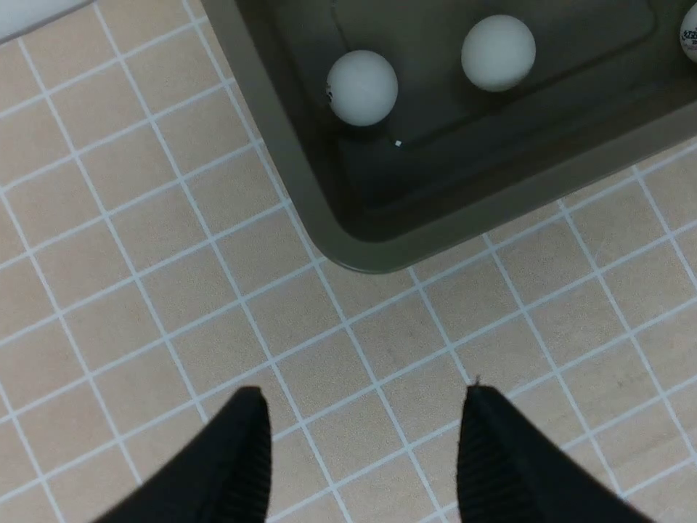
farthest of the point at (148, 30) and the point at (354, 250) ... the point at (148, 30)
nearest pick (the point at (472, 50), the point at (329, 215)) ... the point at (329, 215)
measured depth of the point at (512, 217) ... 0.294 m
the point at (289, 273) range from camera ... 0.380 m
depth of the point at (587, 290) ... 0.380 m
